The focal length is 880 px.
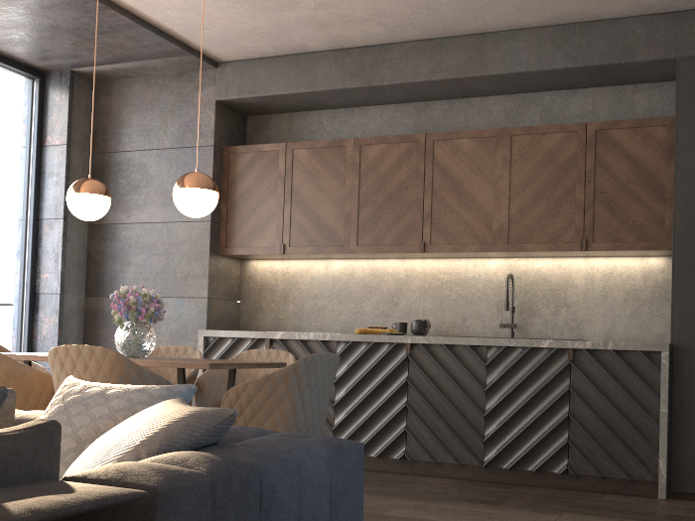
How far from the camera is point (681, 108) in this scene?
5.54 meters

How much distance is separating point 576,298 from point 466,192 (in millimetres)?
1080

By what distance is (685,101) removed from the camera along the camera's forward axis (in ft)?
18.2

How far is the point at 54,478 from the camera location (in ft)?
5.93

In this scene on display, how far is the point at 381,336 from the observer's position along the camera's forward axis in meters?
6.08

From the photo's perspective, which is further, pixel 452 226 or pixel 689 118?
pixel 452 226

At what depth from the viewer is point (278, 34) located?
20.7ft

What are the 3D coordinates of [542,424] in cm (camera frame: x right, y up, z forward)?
(126, -106, 562)

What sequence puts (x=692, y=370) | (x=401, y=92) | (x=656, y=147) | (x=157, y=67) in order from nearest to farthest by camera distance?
(x=692, y=370)
(x=656, y=147)
(x=401, y=92)
(x=157, y=67)

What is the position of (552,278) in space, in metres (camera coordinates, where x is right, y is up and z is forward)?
(1.46, -0.13, 6.25)

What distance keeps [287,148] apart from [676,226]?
2.92m

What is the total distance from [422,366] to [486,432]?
62 centimetres

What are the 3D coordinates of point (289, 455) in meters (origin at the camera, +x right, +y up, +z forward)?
(-0.16, -0.52, 2.31)

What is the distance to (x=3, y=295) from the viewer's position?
683 cm

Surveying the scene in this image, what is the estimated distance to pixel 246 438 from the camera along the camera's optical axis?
8.72 feet

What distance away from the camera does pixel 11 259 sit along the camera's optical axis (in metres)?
6.92

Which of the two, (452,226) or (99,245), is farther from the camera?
(99,245)

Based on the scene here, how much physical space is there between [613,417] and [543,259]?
133cm

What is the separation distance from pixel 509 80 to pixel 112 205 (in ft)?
11.0

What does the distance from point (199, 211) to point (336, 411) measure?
2221 mm

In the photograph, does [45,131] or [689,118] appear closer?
[689,118]

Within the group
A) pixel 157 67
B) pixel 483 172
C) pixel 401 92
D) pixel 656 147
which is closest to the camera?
pixel 656 147

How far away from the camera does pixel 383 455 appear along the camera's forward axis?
602 centimetres
